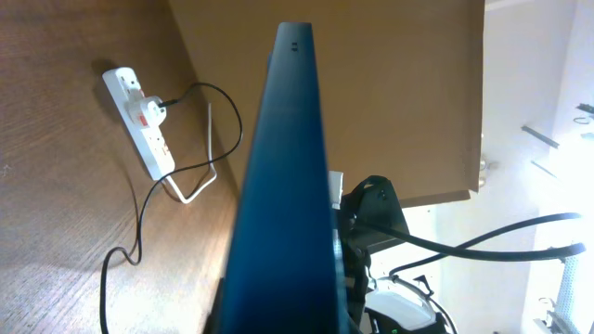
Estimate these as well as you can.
the point at column 113, row 55 distance from lens	53cm
the point at column 535, row 273 z distance from camera	317cm
lens-to-point at column 577, row 173 distance	243cm
depth to the point at column 15, row 95	34cm
